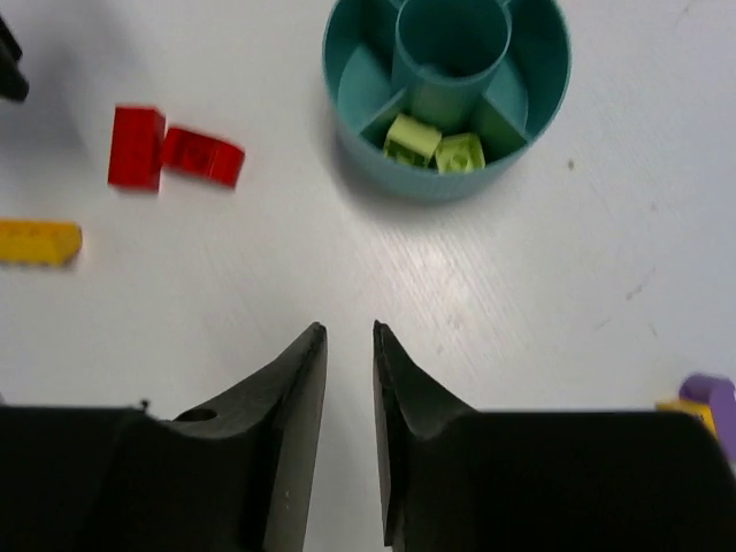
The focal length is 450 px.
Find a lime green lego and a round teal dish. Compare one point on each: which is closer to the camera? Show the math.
Lime green lego: pixel (412, 143), depth: about 28.4 cm
Round teal dish: pixel (464, 66), depth: about 31.5 cm
Comparison: 28.4 < 31.5
Answer: lime green lego
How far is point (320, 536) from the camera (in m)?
0.34
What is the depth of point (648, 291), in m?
0.35
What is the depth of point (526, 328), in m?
0.35
